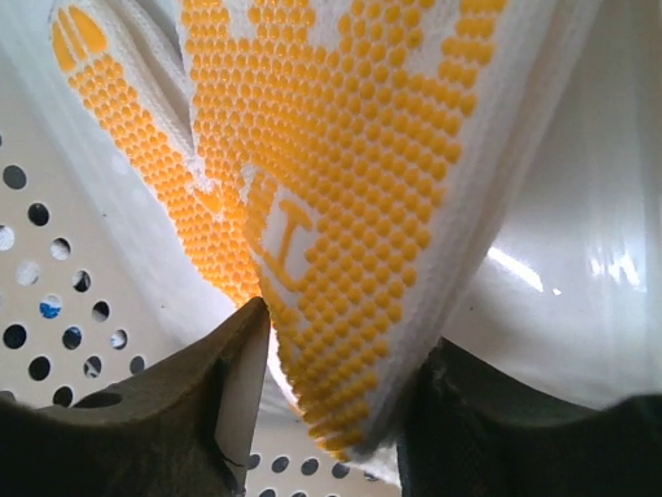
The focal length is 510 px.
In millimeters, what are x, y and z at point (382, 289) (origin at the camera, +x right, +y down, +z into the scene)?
(10, 8, 97)

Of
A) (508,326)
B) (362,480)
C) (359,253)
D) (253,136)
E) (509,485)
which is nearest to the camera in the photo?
(509,485)

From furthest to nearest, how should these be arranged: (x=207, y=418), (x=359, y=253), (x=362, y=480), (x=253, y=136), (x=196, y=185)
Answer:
(x=362, y=480) > (x=196, y=185) > (x=253, y=136) > (x=359, y=253) > (x=207, y=418)

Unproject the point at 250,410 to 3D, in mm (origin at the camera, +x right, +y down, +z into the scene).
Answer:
(-18, 36, 114)

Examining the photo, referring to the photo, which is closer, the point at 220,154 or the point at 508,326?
the point at 220,154

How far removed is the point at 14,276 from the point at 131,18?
0.10 metres

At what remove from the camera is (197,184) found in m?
0.15

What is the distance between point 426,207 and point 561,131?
5.8 centimetres

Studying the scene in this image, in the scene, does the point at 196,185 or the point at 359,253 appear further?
the point at 196,185

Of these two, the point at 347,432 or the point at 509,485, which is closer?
the point at 509,485

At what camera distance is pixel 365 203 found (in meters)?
0.10

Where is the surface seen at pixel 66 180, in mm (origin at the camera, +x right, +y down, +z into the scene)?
(-99, -26, 190)

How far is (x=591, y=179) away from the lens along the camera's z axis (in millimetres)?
127

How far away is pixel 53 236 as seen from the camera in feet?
0.61

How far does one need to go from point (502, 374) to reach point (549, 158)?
0.07 meters

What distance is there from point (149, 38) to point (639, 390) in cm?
18.5

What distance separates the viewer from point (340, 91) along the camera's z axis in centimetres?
9.6

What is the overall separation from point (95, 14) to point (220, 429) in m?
0.12

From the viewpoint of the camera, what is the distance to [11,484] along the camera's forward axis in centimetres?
3.6

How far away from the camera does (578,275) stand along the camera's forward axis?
148mm

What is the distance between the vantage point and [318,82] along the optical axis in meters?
0.10

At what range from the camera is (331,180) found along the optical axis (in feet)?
0.33

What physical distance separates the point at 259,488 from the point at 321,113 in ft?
0.57
